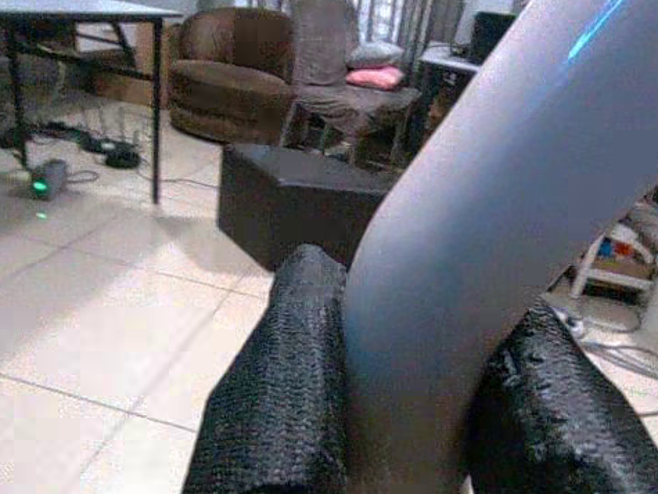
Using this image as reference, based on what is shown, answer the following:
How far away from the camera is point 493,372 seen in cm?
6.8

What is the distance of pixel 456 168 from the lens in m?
0.064

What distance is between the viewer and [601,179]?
0.059m

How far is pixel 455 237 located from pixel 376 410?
0.025 m

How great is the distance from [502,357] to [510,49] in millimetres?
37

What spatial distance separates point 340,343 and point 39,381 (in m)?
1.161

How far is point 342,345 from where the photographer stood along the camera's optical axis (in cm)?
7.1

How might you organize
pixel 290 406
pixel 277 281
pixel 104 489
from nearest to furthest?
1. pixel 290 406
2. pixel 277 281
3. pixel 104 489

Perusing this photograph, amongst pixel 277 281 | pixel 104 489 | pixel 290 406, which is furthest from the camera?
pixel 104 489

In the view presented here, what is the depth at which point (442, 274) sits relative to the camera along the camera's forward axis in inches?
2.49

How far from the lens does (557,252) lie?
0.062m

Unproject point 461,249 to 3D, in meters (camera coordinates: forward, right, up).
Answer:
(0.062, 0.015, 0.000)

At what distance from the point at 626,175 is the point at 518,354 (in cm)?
2.4

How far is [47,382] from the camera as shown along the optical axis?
1069 mm

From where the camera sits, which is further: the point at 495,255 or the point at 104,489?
the point at 104,489

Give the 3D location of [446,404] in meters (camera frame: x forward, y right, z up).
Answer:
(0.069, 0.014, -0.019)

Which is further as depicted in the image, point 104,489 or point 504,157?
point 104,489

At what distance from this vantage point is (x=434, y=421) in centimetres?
7.0

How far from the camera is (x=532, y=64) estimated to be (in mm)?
61

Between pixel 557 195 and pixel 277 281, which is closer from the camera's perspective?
pixel 557 195

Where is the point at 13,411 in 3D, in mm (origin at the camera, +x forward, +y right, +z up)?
(999, -547, -286)
